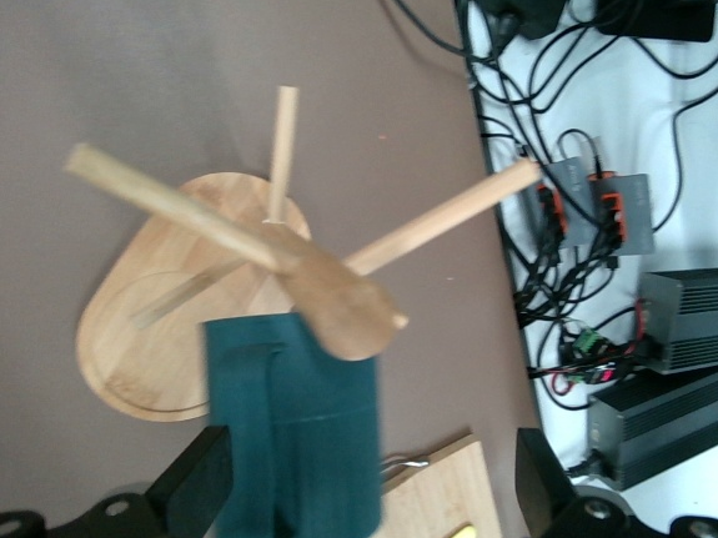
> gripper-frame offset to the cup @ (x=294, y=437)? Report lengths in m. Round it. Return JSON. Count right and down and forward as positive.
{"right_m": -0.03, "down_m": -0.01, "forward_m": 0.00}
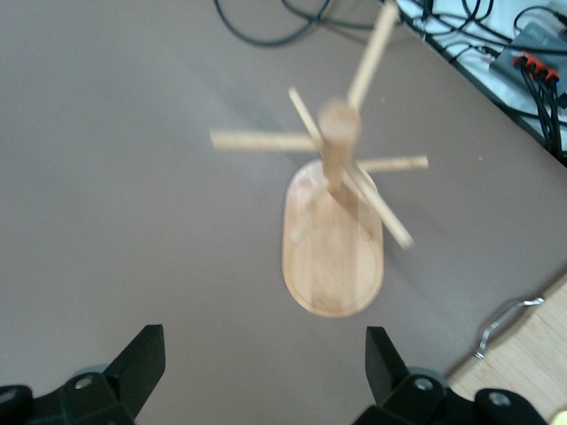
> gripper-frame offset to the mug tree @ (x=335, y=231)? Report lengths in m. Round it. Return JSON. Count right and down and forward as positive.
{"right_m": 0.08, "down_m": -0.01, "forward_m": 0.32}
